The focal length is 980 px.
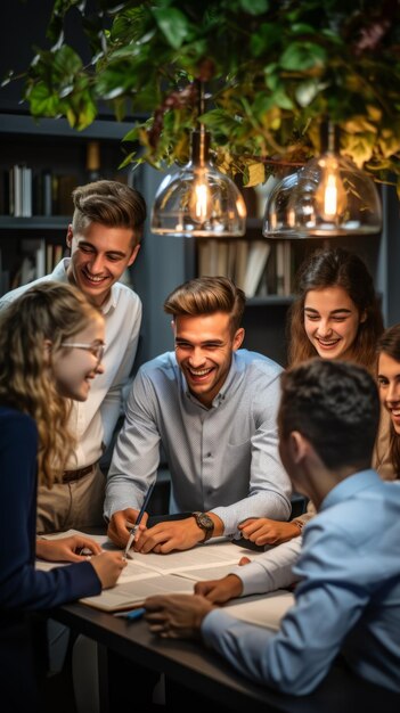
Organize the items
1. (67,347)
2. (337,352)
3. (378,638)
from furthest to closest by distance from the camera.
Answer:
(337,352) → (67,347) → (378,638)

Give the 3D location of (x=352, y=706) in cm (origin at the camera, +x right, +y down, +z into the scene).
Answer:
(25, 57, 159)

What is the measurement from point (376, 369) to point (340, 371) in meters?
0.92

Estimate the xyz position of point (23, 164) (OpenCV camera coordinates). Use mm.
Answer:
(-829, -902, 4621)

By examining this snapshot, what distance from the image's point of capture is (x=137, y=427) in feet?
9.77

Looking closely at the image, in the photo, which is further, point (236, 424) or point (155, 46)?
point (236, 424)

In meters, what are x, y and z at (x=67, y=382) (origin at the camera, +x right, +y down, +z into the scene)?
(-0.28, 0.05, 2.06)

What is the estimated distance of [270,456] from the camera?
2816 millimetres

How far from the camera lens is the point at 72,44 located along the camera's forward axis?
15.2ft

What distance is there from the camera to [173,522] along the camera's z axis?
2.56 m

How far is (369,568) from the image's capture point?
159 centimetres

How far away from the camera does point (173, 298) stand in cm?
287

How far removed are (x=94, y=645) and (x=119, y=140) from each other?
281cm

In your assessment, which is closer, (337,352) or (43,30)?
(337,352)

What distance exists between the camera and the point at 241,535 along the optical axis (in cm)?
263

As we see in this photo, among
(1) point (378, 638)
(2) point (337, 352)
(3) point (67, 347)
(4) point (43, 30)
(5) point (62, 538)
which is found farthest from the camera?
(4) point (43, 30)

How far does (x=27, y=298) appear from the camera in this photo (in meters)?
2.08

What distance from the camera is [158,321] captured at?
4816 millimetres

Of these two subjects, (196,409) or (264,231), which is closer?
(264,231)

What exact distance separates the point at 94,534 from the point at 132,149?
2.42 meters

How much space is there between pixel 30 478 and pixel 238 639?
1.71 ft

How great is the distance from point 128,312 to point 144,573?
1.23 meters

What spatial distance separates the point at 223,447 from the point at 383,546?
1.38 meters
